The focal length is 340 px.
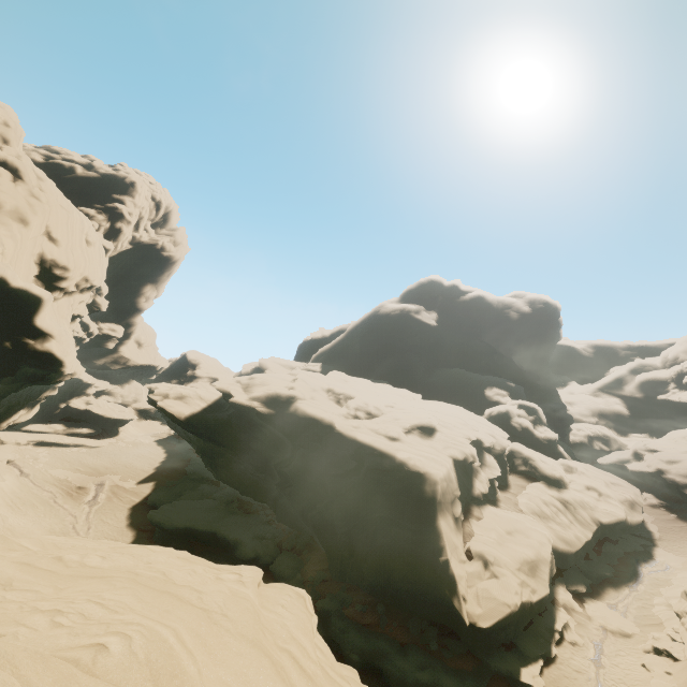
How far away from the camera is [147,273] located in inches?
2675

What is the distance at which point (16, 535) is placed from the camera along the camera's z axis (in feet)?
109

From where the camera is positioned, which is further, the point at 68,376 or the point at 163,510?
the point at 163,510

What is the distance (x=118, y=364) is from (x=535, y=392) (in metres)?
81.5

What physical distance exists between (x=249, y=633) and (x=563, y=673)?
68.7ft

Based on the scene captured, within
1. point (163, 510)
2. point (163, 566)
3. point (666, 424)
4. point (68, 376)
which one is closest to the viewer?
point (163, 566)

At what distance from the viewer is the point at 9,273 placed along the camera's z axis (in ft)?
83.6

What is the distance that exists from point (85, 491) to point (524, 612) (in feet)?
161

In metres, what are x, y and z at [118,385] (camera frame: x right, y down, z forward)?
(-45.91, 8.66, 70.12)

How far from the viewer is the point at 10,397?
3244 centimetres

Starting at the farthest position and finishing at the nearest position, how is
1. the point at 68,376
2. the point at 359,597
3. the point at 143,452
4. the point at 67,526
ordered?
the point at 143,452
the point at 67,526
the point at 68,376
the point at 359,597

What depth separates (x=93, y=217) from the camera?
50.8m

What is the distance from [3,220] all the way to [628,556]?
2364 inches

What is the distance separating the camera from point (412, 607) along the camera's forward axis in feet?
60.9

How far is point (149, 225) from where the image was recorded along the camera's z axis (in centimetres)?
6500

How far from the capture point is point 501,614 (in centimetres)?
1803

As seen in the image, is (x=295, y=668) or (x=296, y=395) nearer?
(x=295, y=668)

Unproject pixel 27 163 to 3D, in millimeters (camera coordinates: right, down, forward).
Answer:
(-33275, -18926, 36156)

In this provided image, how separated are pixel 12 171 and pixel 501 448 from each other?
55.8 metres

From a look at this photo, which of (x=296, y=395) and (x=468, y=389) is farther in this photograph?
(x=468, y=389)

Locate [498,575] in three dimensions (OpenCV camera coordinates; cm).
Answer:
(907, 1359, 2009)

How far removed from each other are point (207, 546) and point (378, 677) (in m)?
21.8

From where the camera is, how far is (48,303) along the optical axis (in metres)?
25.7
